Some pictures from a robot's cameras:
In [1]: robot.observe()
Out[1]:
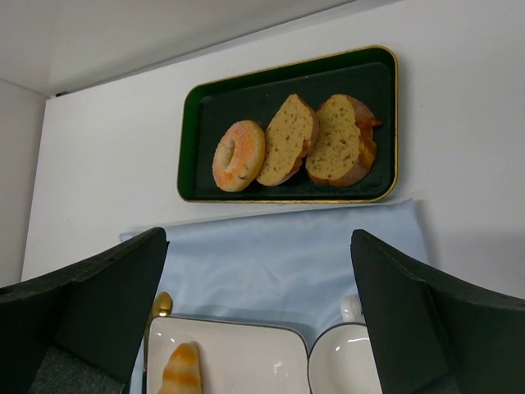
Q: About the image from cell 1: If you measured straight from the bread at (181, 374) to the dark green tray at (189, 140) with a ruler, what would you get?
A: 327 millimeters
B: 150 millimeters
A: A
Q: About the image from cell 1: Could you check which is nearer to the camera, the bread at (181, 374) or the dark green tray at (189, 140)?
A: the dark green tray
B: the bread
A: B
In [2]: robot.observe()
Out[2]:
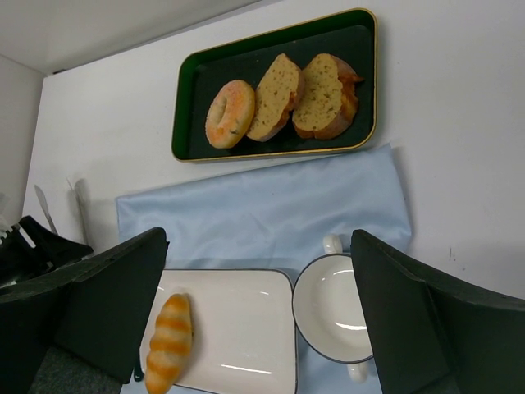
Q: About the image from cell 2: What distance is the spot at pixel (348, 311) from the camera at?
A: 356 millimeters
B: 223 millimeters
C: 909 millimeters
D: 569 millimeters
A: A
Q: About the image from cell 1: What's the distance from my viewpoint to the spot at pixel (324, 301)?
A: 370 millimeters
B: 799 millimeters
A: A
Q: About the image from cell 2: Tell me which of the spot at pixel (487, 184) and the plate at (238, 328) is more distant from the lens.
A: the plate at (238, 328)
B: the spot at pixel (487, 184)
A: A
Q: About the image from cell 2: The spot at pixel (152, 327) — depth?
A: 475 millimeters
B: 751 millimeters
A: A
